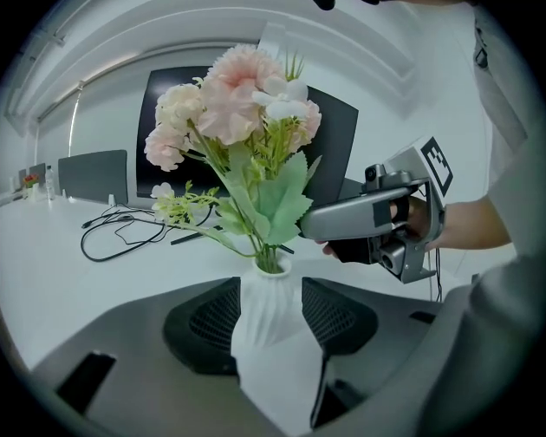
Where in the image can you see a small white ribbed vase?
[269, 315]

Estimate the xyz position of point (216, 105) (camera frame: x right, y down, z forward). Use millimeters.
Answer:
(-35, -70, 62)

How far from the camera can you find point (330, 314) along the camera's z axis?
0.201 feet

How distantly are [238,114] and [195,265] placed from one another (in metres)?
0.286

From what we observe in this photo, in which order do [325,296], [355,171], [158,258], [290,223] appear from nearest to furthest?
[325,296] → [290,223] → [158,258] → [355,171]

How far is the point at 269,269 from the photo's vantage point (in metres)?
0.115

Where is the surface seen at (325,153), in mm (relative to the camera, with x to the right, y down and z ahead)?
(147, -183, 330)

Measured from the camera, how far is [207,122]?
0.064m

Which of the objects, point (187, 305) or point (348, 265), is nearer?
point (187, 305)

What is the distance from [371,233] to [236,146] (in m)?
0.117

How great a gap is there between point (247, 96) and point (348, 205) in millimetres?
103

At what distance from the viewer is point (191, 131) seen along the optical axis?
89 millimetres

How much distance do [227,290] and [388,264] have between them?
0.162 metres

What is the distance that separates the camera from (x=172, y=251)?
0.869 ft

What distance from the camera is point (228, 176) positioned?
3.46 inches

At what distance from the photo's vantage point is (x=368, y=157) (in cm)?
58.8

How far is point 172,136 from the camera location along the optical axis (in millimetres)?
75

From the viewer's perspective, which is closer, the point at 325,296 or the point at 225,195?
the point at 325,296
